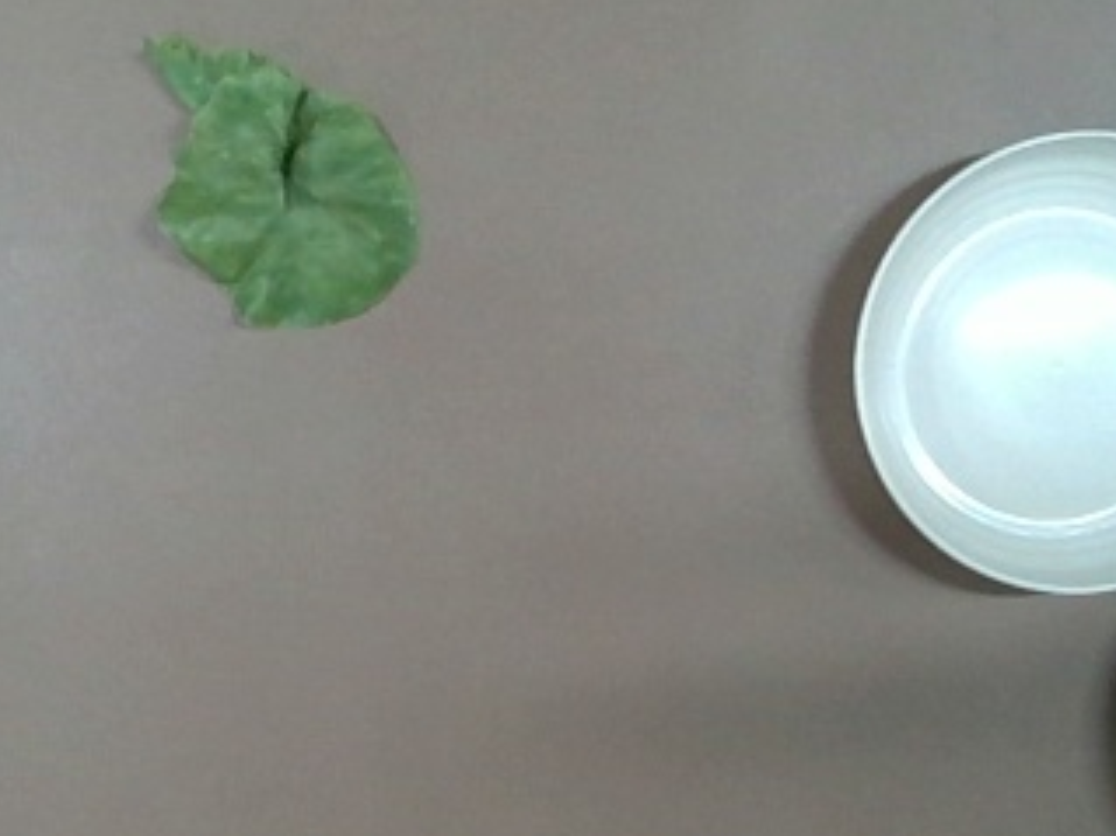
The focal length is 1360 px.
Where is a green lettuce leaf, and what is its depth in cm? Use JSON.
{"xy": [288, 201], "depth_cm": 58.4}
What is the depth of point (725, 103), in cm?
59.3
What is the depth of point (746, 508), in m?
0.606
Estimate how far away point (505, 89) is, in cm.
59.1
